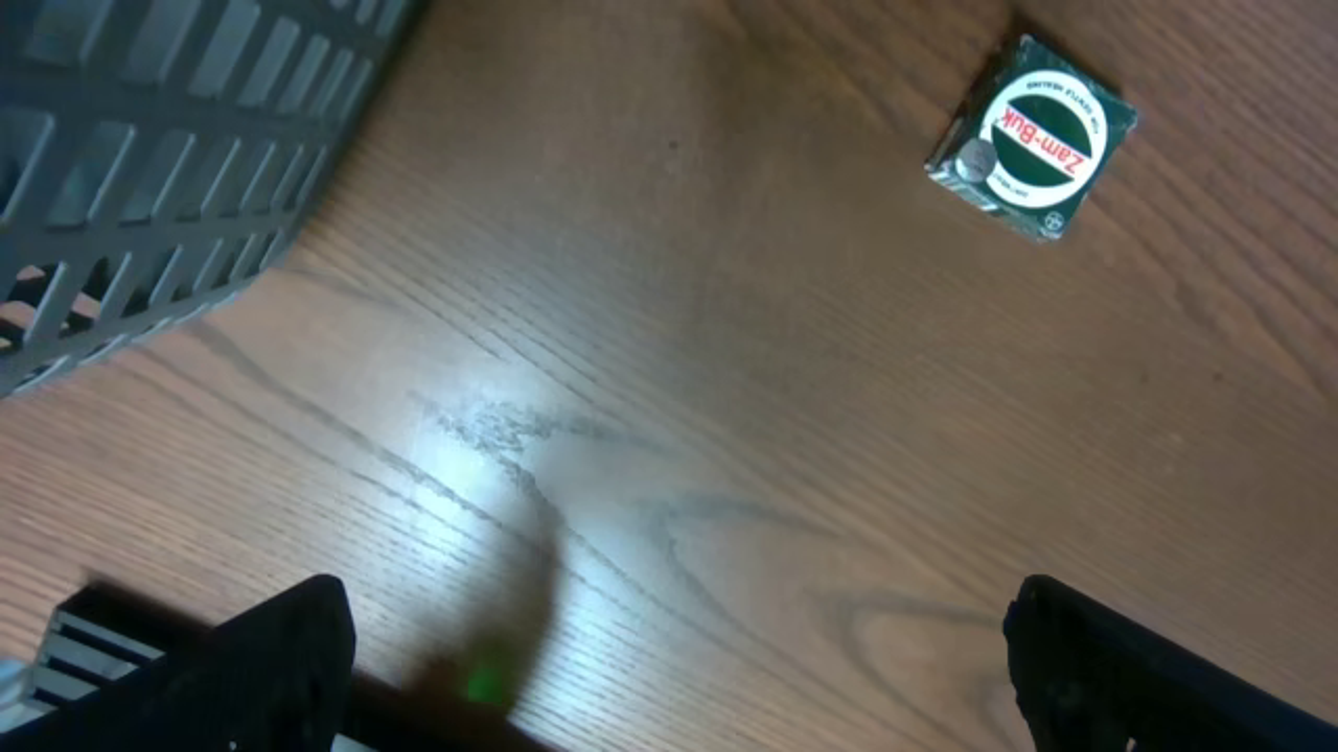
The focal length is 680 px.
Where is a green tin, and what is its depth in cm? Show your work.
Pixel: (1042, 124)
Edges: (968, 99), (1094, 181)
Apparent span = sqrt((1094 - 968)^2 + (181 - 99)^2) = 150 px
True span ≈ 6.5 cm
Distance = focal length * true span / apparent span = 680 * 6.5 / 150 = 29.5 cm
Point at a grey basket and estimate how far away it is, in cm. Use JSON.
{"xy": [182, 103], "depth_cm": 15.9}
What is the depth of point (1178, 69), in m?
0.30
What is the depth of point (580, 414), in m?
0.33
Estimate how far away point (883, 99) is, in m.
0.30
